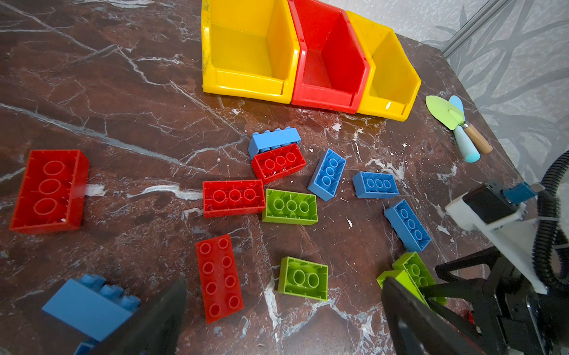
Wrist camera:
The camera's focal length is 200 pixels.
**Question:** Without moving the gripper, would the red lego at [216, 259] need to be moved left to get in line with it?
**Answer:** Nope.

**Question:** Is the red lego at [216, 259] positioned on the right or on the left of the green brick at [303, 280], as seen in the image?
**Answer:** Left.

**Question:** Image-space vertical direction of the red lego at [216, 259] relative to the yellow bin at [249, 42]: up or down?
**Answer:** Down.

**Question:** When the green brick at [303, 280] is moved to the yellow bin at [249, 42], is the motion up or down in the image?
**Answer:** Up.

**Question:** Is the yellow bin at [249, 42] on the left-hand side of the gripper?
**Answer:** Yep.

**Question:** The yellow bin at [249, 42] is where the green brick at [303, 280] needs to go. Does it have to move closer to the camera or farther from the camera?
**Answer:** Farther.

